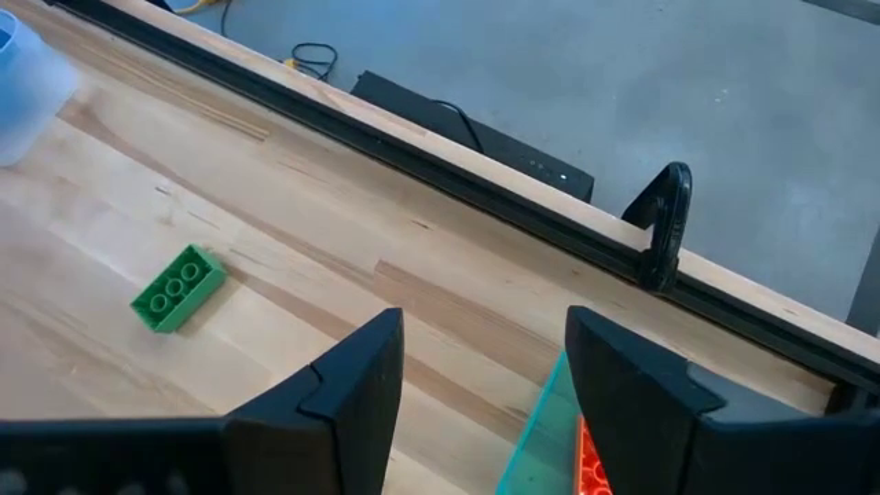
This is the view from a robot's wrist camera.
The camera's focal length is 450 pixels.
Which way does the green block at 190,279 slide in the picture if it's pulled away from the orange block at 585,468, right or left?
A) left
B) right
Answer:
A
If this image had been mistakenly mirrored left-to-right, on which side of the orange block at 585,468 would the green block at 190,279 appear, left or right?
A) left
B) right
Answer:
B
